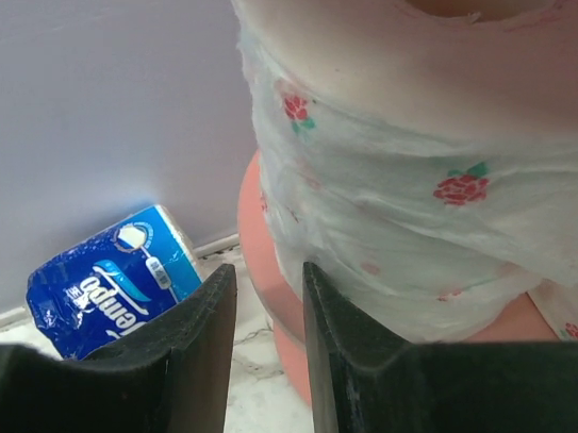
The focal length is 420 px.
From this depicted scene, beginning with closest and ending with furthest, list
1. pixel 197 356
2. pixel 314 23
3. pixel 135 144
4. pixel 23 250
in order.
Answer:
pixel 197 356 → pixel 314 23 → pixel 135 144 → pixel 23 250

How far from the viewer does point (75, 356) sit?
27.5cm

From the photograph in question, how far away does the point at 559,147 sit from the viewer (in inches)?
3.33

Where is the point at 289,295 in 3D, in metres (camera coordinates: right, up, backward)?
(0.000, -0.033, -0.174)

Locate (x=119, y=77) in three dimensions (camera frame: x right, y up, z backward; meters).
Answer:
(-0.109, 0.089, -0.266)

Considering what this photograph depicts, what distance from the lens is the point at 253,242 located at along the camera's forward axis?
0.191m

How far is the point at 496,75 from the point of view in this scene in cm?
9.1

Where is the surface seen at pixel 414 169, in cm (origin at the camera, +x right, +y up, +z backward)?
(2.9, 1.1, -9.6)

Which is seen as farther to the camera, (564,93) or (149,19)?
(149,19)

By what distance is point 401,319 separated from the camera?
0.481 feet

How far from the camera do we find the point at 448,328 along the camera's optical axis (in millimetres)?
150

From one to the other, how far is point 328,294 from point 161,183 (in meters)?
0.268

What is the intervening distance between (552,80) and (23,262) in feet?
1.298

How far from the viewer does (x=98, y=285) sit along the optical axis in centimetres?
28.3

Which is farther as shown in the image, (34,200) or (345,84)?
(34,200)

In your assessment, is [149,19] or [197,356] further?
[149,19]

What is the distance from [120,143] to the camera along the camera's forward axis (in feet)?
0.994

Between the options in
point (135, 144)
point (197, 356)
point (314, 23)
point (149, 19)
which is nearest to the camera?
point (197, 356)

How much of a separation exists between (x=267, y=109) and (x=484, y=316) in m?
0.106

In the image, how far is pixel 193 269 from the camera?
301 mm

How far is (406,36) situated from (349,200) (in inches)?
1.67

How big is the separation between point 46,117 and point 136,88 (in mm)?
60

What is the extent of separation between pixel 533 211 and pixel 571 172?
1.3 cm
